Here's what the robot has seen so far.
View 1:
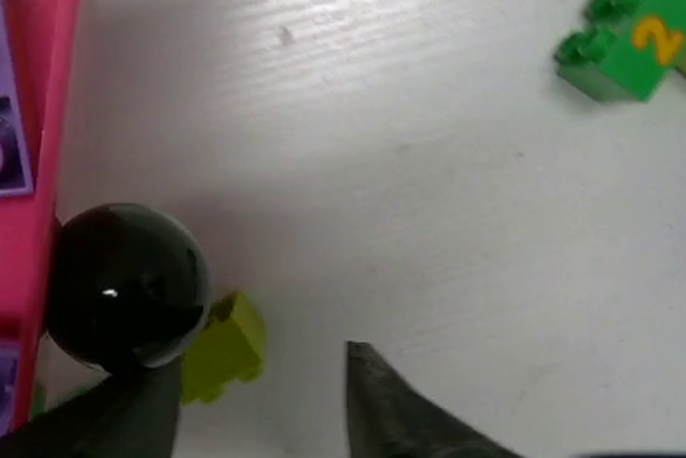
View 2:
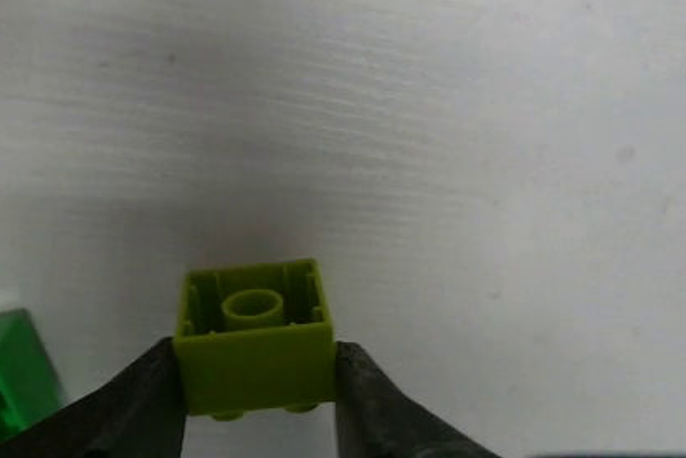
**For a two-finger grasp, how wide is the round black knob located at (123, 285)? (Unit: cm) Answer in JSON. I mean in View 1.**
{"answer_cm": 2.8}

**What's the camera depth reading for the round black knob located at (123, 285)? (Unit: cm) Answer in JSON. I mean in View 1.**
{"answer_cm": 10.5}

